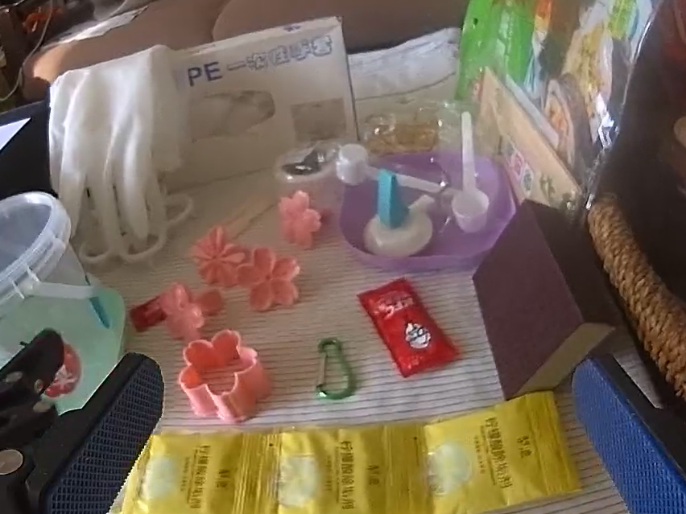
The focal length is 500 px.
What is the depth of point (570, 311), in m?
0.22
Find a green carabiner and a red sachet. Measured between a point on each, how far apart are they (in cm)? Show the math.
Green carabiner: at (336, 371), depth ≈ 28.5 cm
Red sachet: at (406, 327), depth ≈ 29.9 cm
Difference across the image ≈ 4.8 cm
Depth difference = 29.9 - 28.5 = 1.4 cm
Total distance = √(difference across the image² + depth difference²) = √(4.8² + 1.4²) = 5.0 cm
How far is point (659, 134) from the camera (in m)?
0.26
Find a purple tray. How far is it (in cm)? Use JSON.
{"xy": [428, 215], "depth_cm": 36.9}
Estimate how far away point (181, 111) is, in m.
0.40
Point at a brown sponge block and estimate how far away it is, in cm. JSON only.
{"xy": [541, 302], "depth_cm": 24.1}
